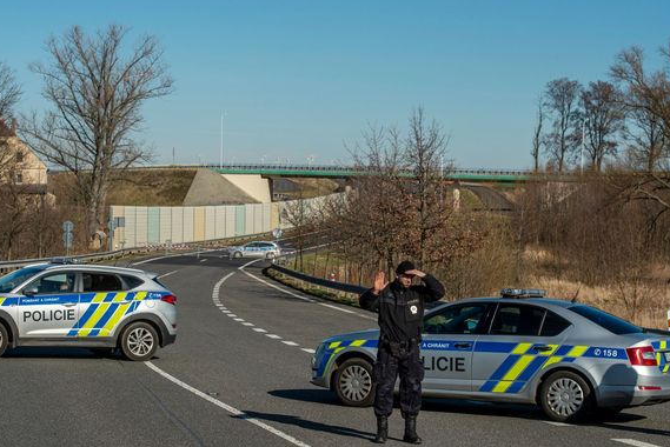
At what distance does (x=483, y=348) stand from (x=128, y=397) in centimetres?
433

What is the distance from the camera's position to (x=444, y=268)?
36293 millimetres

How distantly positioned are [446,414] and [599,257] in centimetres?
3152

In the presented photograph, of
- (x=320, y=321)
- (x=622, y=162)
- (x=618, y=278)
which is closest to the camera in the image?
(x=320, y=321)

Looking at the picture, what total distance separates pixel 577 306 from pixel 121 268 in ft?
29.3

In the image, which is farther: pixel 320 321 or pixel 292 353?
pixel 320 321

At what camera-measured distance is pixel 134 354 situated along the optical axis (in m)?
18.2

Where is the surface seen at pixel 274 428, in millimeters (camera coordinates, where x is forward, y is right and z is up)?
(11272, -603, -2064)

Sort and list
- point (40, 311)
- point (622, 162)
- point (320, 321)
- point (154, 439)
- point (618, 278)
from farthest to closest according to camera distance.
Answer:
point (622, 162) > point (618, 278) > point (320, 321) > point (40, 311) > point (154, 439)

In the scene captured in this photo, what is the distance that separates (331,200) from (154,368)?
38.1m

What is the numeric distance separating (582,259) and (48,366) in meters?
33.4

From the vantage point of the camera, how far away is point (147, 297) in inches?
727

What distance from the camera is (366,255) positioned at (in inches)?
1722

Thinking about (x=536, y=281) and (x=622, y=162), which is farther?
(x=622, y=162)

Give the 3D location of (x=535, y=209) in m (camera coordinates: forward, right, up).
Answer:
(58.85, 10.42, 0.70)

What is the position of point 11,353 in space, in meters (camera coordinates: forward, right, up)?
(19.00, -5.51, -2.21)

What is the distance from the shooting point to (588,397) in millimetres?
12154

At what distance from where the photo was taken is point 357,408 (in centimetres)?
1308

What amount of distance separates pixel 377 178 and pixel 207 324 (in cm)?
1767

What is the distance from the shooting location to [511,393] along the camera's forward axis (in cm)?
1248

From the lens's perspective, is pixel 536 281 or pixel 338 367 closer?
pixel 338 367

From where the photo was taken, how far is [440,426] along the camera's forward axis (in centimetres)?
1190

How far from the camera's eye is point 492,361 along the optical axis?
12.5 meters
